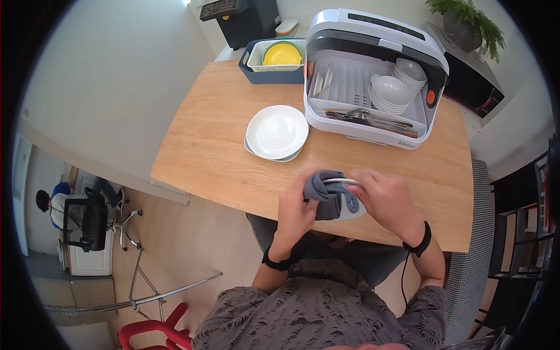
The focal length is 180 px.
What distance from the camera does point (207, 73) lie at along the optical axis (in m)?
0.649

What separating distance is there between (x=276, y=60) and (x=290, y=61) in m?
0.052

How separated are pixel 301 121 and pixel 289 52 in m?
0.278

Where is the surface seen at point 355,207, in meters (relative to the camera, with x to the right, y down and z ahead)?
(0.100, 0.043, 0.246)

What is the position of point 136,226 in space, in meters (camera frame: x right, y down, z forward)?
(-1.707, 0.551, 1.441)

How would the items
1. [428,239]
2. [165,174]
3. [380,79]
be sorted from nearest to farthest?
[428,239] → [380,79] → [165,174]

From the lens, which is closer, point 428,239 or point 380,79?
point 428,239

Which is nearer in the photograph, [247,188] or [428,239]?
[428,239]

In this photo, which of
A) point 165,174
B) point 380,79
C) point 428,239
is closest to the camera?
point 428,239

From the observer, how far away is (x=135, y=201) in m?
1.578

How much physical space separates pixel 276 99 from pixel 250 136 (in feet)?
0.570

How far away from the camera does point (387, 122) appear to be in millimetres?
425

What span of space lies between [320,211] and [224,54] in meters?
1.057

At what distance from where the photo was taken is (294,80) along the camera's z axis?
532 millimetres

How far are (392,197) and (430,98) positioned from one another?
1.262 ft

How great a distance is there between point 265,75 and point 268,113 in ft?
0.520

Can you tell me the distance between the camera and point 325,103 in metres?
0.450

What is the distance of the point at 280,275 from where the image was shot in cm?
35.4

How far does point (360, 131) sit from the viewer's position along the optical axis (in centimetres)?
43.5

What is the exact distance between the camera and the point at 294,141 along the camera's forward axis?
483 millimetres

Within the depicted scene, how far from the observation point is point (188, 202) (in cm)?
136.2

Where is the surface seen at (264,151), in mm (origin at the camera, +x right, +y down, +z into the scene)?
(-61, -73, 489)

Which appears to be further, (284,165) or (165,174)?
(165,174)
